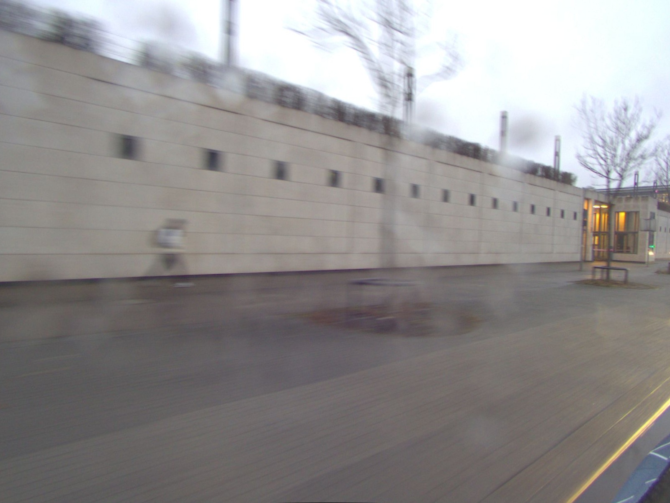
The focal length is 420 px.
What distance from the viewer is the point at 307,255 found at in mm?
14750

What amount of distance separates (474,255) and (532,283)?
786 cm

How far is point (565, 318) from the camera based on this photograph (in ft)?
26.7

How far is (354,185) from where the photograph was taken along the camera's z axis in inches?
636

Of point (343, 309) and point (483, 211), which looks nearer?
point (343, 309)

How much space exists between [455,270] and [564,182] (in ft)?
54.3

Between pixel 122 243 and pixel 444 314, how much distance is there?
327 inches

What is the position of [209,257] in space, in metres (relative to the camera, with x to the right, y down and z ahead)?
(-3.76, 0.16, 12.38)

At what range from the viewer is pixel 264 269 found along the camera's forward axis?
44.7 ft

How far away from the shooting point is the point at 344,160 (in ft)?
51.6

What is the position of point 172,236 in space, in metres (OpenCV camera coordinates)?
(-3.96, -0.34, 10.06)

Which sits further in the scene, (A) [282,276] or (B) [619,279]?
(B) [619,279]

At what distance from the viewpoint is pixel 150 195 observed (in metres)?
11.2

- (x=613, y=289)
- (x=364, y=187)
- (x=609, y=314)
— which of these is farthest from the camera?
(x=364, y=187)

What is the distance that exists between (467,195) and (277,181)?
37.7ft

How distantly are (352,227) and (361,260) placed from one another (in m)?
1.33

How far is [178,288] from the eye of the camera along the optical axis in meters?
10.0

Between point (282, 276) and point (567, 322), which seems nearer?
point (567, 322)

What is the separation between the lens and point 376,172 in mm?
16944

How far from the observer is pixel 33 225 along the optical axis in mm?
9504

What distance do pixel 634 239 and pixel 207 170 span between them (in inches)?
1724

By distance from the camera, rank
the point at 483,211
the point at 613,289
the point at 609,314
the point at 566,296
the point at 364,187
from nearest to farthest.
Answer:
the point at 609,314
the point at 566,296
the point at 613,289
the point at 364,187
the point at 483,211

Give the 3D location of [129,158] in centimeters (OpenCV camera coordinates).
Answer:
(-539, -234, 1080)
